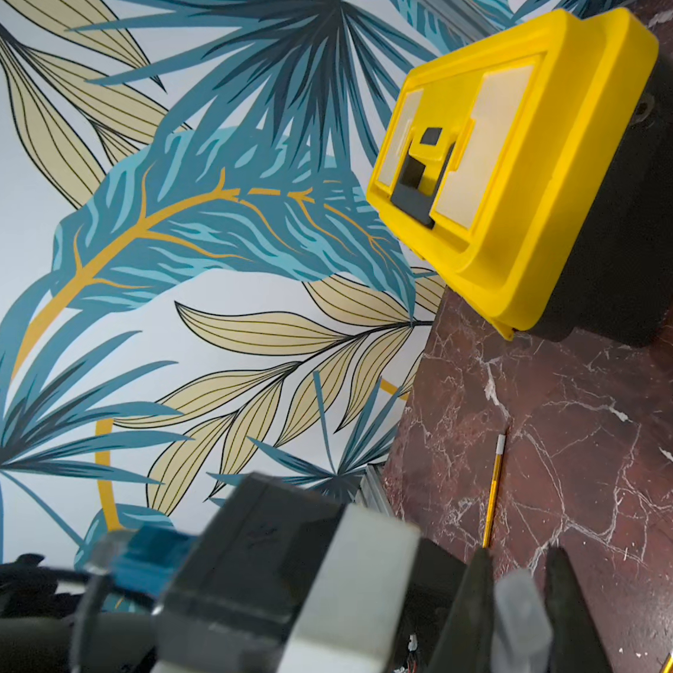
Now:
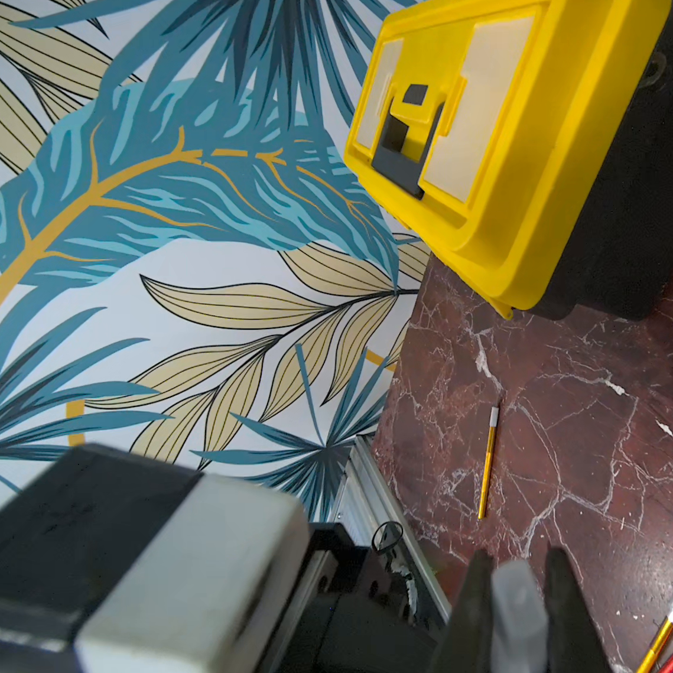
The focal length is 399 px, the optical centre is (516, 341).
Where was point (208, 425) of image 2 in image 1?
[226, 448]
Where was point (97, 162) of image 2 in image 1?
[146, 199]
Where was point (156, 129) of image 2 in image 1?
[201, 170]
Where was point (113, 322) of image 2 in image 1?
[147, 345]
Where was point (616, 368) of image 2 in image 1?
[620, 395]
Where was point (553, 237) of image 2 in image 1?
[550, 260]
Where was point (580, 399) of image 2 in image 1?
[585, 426]
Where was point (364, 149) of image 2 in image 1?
[384, 187]
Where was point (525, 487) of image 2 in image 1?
[529, 516]
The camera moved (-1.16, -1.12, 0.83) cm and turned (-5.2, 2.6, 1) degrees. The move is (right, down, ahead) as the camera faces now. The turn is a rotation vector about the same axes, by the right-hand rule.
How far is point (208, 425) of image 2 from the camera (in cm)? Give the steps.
In image 1: (226, 448)
Lens distortion: small
Without the rotation = (226, 448) rotated by (5.2, -2.6, -1) degrees = (206, 418)
Parallax in y = 418 − 425 = -7 px, too small to triangulate
Estimated depth ≈ 60.1 cm
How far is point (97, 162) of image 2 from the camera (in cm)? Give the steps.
In image 1: (146, 199)
Lens distortion: small, but non-square pixels can throw off triangulation
Estimated depth ≈ 45.1 cm
